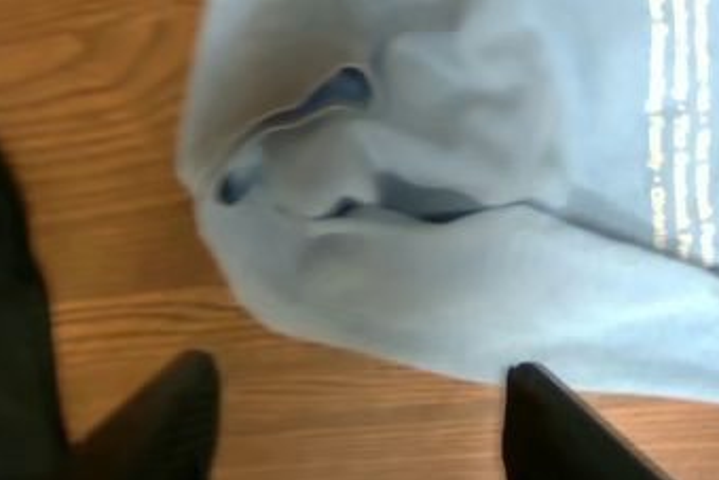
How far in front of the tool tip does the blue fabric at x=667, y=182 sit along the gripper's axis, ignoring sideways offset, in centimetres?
The gripper's remaining advance to be level with the blue fabric at x=667, y=182 is 16.5 cm.
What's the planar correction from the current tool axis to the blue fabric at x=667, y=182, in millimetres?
The sideways and vertical offset from the gripper's axis to the blue fabric at x=667, y=182 is 119 mm right and 61 mm down.
